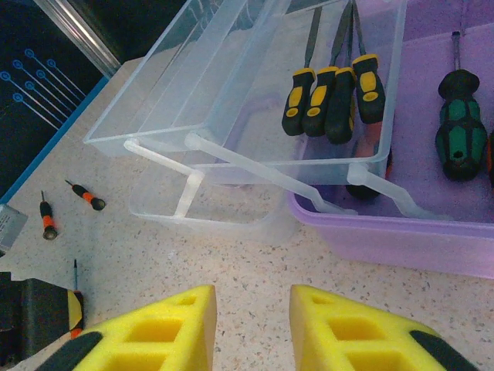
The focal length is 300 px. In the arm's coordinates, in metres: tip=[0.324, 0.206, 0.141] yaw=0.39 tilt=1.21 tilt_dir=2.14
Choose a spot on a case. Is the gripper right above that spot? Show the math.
Case: pixel (401, 233)
Spot straight below the gripper: below the image
Gap right in the image ≈ 0.053 m
Gap up in the image ≈ 0.045 m
Image right, in the arm's axes = (cos(yaw), sin(yaw)) = (cos(0.39), sin(0.39)) = (0.925, 0.380)
Image up, in the arm's axes = (-sin(yaw), cos(yaw)) = (-0.380, 0.925)
Move = gap right × image right + gap up × image up = 0.053 × (0.925, 0.380) + 0.045 × (-0.380, 0.925) = (0.032, 0.062) m
Target = tip + move = (0.324, 0.206) + (0.032, 0.062) = (0.356, 0.268) m
Distance to move = √(0.032² + 0.062²) = 0.070 m
Lined up (within 0.02 m)? 0.070 ≥ 0.02, so no
